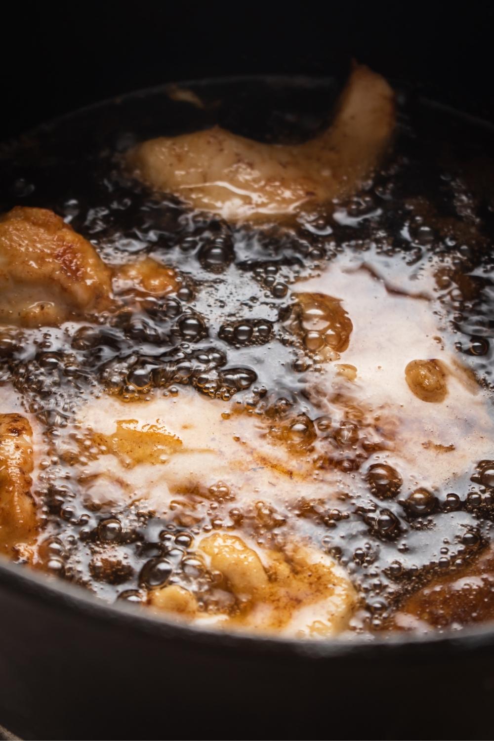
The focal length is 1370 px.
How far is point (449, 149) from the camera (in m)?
0.522
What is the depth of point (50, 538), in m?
0.398
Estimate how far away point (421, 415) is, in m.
0.432
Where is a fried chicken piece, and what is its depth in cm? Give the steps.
Position in the image: (274, 165)
Opposite edges: (150, 185), (392, 132)
Apparent size = sqrt((392 - 150)^2 + (185 - 132)^2) = 248 px
Real size ≈ 9.0 cm
Distance = focal length * real size / apparent size = 1370 * 9.0 / 248 = 49.7 cm
